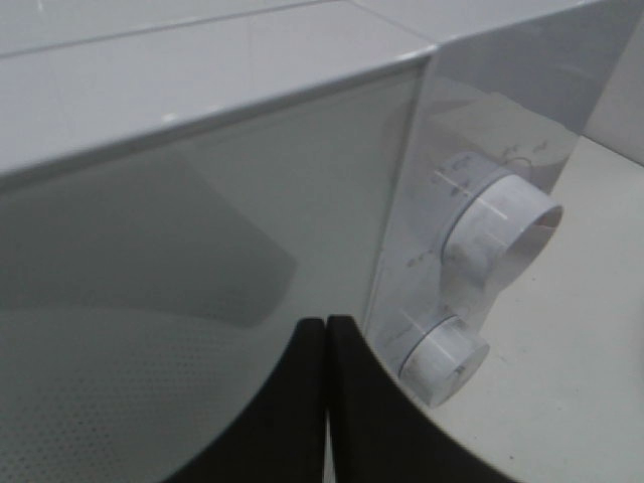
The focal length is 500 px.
the point at <437, 372> distance from lens	19cm
the point at <642, 351> z distance from camera	36cm
less depth (the point at <451, 326> vs the point at <534, 371>)	the point at <451, 326>
the point at <215, 213> / the point at <408, 181> distance	5cm
larger camera distance the point at <215, 213> or the point at <408, 181>	the point at <408, 181>
sensor-to-point at <176, 309> distance	9cm
straight-line distance the point at <176, 309> to the point at <534, 371>	31cm
